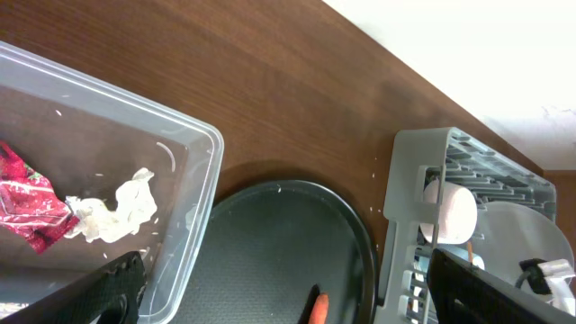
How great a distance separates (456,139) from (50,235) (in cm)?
58.6

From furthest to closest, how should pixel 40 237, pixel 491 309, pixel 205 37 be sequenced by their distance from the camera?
pixel 205 37
pixel 40 237
pixel 491 309

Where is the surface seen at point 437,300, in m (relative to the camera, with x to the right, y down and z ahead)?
(0.046, 0.043, 0.090)

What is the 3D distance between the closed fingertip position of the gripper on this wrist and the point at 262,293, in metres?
0.343

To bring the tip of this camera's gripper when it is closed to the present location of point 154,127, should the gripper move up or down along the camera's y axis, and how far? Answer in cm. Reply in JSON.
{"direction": "up", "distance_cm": 7.2}

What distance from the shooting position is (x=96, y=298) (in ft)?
0.237

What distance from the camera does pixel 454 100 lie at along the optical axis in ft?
2.187

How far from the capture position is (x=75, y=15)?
0.996 feet

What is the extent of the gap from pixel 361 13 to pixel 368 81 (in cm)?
11.2

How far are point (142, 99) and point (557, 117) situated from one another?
81.3 cm

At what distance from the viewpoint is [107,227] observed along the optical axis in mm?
293

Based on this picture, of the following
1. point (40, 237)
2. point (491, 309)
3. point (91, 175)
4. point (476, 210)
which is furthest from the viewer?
point (476, 210)

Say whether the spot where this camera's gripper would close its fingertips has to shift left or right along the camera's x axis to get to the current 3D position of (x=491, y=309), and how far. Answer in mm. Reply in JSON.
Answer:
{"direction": "right", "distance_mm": 48}

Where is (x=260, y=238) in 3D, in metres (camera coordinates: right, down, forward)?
(-0.039, 0.104, 0.404)

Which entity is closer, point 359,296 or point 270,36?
point 270,36

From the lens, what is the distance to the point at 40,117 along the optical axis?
285 millimetres

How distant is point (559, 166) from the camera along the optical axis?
87.2 cm

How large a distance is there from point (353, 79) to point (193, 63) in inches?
10.67

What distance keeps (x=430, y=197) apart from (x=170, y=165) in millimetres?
400

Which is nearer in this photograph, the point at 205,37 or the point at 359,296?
the point at 205,37

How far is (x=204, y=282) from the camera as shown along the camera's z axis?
0.363m

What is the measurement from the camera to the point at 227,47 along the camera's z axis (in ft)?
1.277

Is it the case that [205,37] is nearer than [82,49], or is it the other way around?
[82,49]

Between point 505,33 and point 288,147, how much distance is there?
0.384m

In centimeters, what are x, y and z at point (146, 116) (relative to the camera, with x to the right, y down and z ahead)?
(-13.6, -4.4, 27.8)

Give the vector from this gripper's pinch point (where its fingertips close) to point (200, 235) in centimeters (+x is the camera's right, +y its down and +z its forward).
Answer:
(-8.0, 3.3, 17.2)

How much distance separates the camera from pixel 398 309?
46.5 cm
